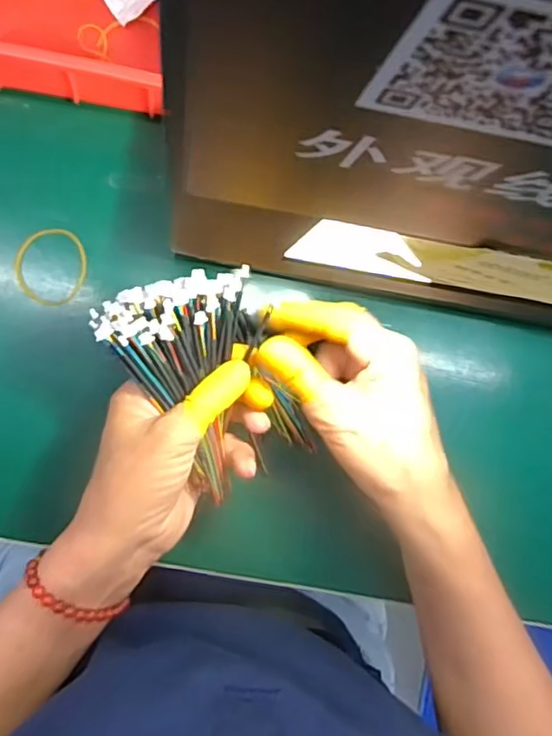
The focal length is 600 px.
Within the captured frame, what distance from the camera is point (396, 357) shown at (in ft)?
1.010

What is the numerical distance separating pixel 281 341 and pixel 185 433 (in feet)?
0.220

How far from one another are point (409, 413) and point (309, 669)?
0.457 ft

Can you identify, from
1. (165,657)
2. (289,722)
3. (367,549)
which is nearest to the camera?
(289,722)

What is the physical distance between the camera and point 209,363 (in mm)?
321

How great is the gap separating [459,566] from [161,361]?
0.595 feet

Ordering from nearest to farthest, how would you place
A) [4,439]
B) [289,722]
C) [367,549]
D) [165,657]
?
[289,722], [165,657], [4,439], [367,549]

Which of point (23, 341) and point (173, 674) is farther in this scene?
point (23, 341)

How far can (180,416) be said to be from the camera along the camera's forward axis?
0.301 meters

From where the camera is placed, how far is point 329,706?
0.981 feet

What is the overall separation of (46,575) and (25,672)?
5.2 cm

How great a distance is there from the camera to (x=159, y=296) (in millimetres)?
302

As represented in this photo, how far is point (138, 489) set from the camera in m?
0.294

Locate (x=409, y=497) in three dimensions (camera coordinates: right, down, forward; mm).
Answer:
(64, 61, 302)

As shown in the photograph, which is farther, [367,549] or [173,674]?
[367,549]

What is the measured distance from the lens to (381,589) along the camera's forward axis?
16.28 inches

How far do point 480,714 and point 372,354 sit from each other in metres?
0.198

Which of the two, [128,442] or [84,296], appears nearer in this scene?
[128,442]

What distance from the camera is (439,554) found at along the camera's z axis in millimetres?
315

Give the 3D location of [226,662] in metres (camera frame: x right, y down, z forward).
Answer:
(-0.026, 0.148, 0.322)

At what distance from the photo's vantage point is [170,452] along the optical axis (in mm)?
297

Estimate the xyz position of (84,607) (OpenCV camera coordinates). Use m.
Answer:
(-0.096, 0.118, 0.309)

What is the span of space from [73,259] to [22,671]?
0.729 ft
